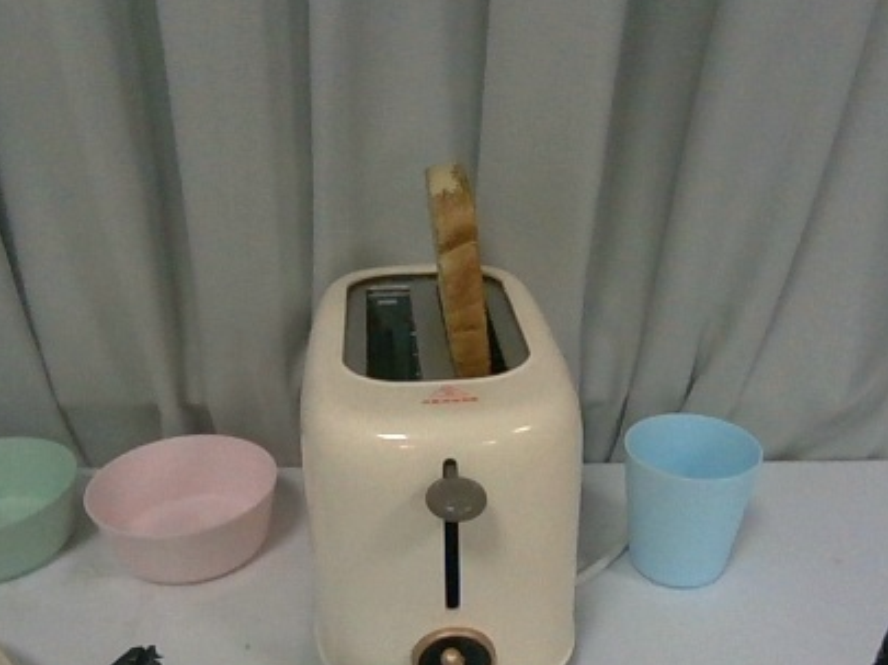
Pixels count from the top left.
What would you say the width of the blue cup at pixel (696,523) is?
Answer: About 6.4 cm
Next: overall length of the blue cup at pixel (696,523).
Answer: About 10.1 cm
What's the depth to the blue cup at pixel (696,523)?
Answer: About 47.9 cm
